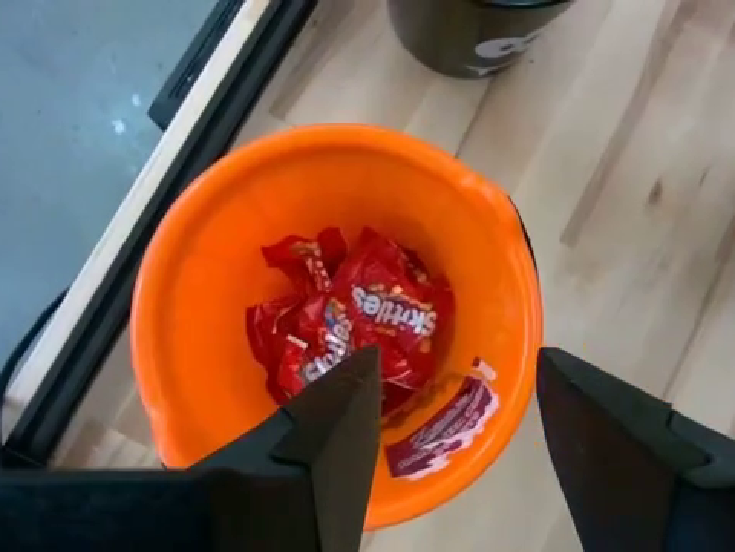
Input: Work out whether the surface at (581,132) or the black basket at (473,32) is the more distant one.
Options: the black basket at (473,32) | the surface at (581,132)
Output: the surface at (581,132)
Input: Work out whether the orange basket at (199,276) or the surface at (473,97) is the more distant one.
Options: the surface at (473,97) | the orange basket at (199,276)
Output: the surface at (473,97)
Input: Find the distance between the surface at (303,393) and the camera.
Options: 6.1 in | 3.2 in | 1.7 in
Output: 3.2 in
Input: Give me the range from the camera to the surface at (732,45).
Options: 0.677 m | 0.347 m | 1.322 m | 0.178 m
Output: 0.347 m
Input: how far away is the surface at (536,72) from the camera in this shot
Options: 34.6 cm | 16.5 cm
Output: 34.6 cm
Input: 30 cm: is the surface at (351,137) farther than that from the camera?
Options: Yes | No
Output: No
